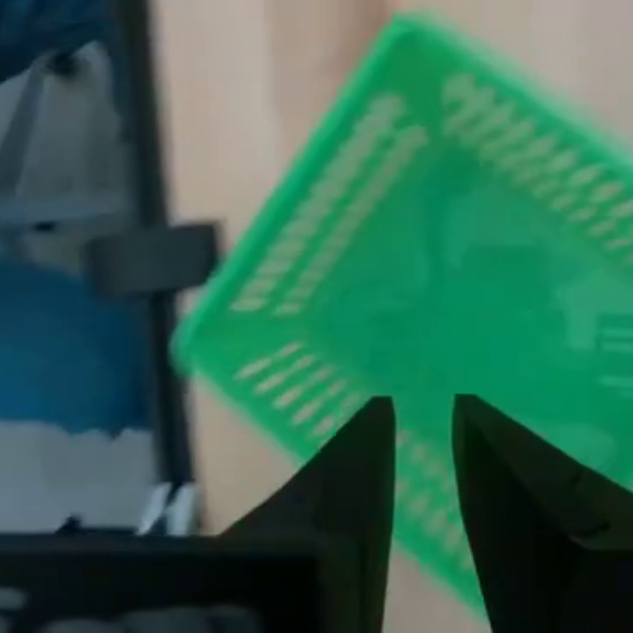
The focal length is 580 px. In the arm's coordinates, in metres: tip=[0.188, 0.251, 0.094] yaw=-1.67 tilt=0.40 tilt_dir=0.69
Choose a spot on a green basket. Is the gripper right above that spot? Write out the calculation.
Green basket: pixel (472, 257)
Going straight down, the gripper lands at: (473, 352)
Error right in the picture ≈ -0.001 m
Error up in the picture ≈ 0.032 m
Picture right, in the arm's axes = (cos(yaw), sin(yaw)) = (cos(-1.67), sin(-1.67)) = (-0.099, -0.995)
Picture up, in the arm's axes = (-sin(yaw), cos(yaw)) = (0.995, -0.099)
Move = error right × picture right + error up × picture up = -0.001 × (-0.099, -0.995) + 0.032 × (0.995, -0.099) = (0.032, -0.002) m
Target = tip + move = (0.188, 0.251) + (0.032, -0.002) = (0.220, 0.249) m
Distance to move = √(0.032² + (-0.002)²) = 0.032 m
Lined up (within 0.02 m)? 0.032 ≥ 0.02, so no
